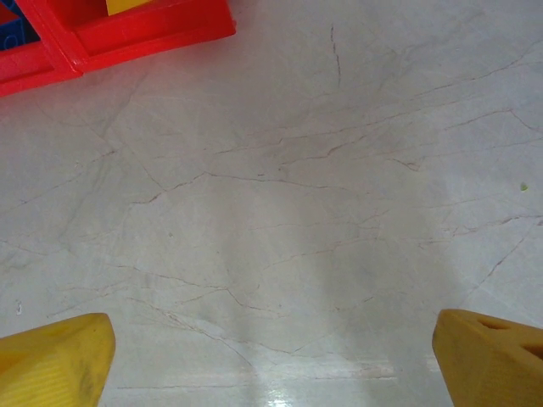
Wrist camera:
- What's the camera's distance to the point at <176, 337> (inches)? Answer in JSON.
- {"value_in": 9.8}
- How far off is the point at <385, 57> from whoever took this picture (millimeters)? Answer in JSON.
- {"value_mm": 221}
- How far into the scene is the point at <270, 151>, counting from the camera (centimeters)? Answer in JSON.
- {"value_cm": 23.7}
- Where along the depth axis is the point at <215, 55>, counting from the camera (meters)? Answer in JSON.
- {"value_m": 0.250}
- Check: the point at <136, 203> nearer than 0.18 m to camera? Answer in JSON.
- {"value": false}
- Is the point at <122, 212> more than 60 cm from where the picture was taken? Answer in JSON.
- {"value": false}
